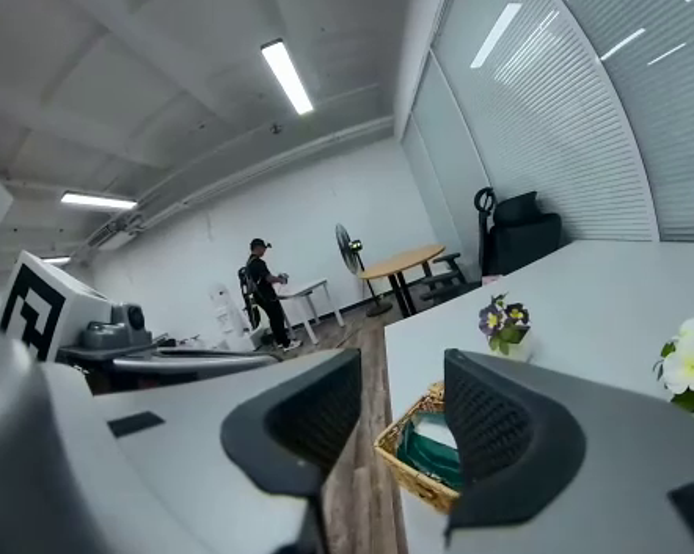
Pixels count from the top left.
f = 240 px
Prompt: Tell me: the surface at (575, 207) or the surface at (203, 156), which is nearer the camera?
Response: The surface at (575, 207).

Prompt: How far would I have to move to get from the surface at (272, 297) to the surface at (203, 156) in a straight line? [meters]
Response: ~2.68 m.

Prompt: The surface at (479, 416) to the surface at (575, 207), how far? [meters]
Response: ~1.22 m.

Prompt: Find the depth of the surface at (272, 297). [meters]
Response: ~3.39 m.

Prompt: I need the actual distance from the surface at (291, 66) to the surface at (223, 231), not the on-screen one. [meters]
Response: ~3.14 m.

